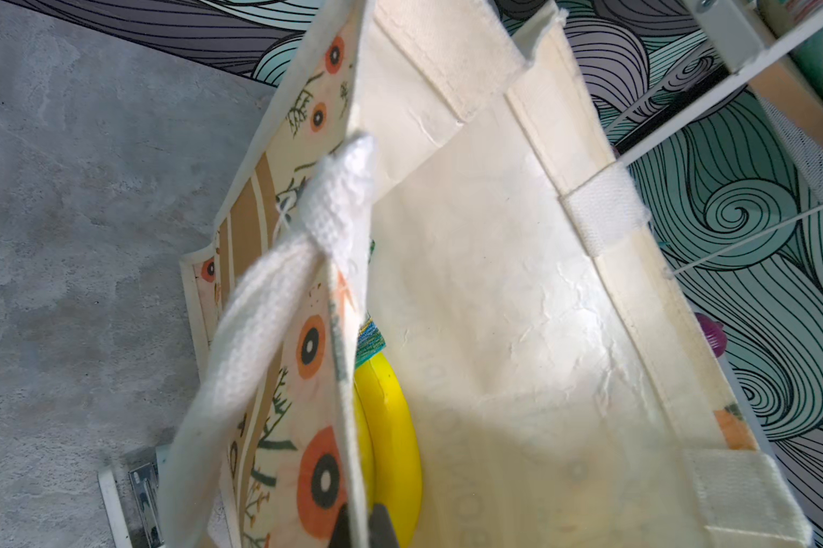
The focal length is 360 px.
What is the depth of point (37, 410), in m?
0.264
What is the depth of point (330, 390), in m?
0.084
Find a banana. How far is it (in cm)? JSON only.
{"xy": [385, 407], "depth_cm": 29.6}
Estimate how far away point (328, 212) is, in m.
0.082
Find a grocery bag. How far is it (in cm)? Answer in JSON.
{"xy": [431, 199], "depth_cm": 23.8}
